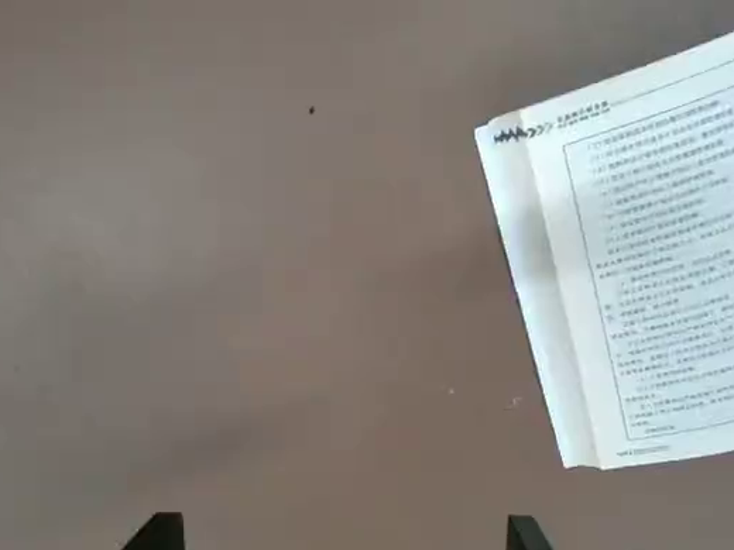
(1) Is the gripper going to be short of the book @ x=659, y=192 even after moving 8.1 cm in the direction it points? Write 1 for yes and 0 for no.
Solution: 1
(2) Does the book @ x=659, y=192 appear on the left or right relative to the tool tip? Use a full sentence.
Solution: For alignment with the book @ x=659, y=192, the direction of travel is right.
